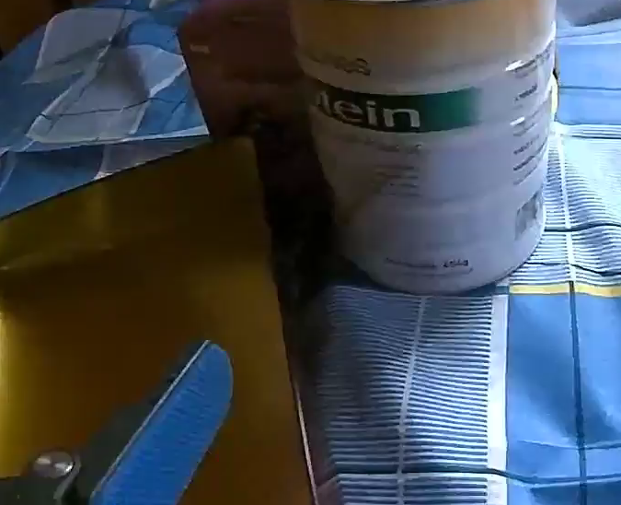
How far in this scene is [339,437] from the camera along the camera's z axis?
0.249m

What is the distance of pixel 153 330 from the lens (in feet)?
1.053

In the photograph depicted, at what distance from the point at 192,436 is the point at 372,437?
0.150 m

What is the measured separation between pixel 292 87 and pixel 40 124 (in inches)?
15.52

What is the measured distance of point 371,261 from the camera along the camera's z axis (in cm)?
30.2

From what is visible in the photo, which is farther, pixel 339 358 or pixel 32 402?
pixel 32 402

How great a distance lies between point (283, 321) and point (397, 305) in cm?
8.0

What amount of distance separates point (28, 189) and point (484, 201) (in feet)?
1.383

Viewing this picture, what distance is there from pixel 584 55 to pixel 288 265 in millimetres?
311

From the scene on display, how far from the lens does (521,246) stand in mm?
283

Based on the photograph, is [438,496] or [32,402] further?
[32,402]

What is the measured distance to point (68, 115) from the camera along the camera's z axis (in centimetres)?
57.1

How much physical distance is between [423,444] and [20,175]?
1.501ft

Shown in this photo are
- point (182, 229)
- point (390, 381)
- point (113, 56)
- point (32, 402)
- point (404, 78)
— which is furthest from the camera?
point (113, 56)

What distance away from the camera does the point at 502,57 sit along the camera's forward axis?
0.202 meters

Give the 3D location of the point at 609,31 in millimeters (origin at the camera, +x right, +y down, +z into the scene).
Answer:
(297, -223, 483)

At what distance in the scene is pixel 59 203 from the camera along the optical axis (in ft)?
1.214

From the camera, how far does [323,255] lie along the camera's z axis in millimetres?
332

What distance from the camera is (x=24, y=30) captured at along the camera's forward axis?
1.209 m

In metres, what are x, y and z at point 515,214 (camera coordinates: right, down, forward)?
(0.101, -0.018, 0.267)

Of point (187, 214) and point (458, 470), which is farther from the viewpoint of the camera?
point (187, 214)

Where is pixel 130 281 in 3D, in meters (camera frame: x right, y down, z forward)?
(-0.118, 0.021, 0.356)

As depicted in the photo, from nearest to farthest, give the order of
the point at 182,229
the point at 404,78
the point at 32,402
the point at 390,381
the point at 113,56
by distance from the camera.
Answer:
the point at 404,78
the point at 390,381
the point at 32,402
the point at 182,229
the point at 113,56
